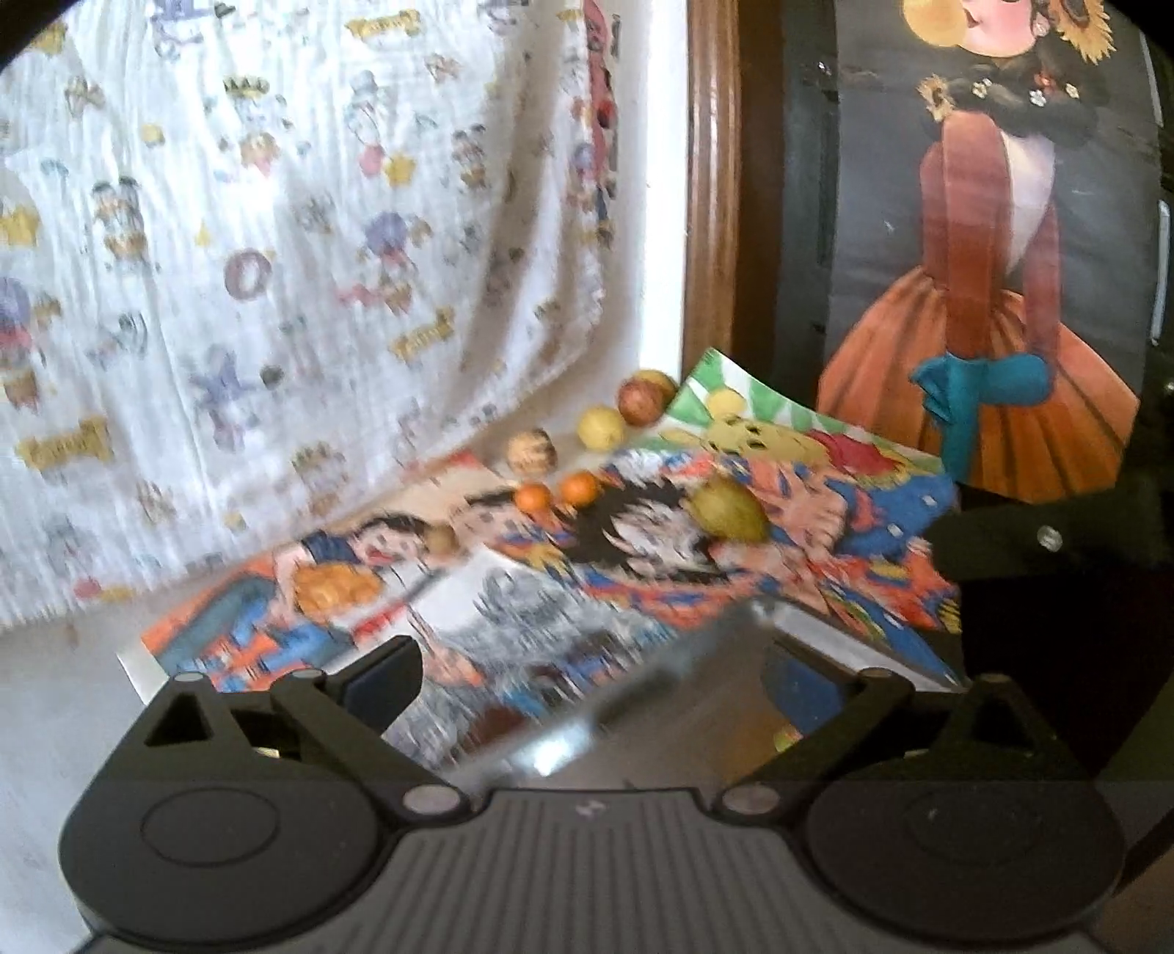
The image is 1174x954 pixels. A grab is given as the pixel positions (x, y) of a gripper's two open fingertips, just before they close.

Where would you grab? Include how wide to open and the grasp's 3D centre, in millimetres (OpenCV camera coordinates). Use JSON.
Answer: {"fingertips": [[509, 503], [561, 503]], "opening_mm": 49, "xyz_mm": [-53, -6, 513]}

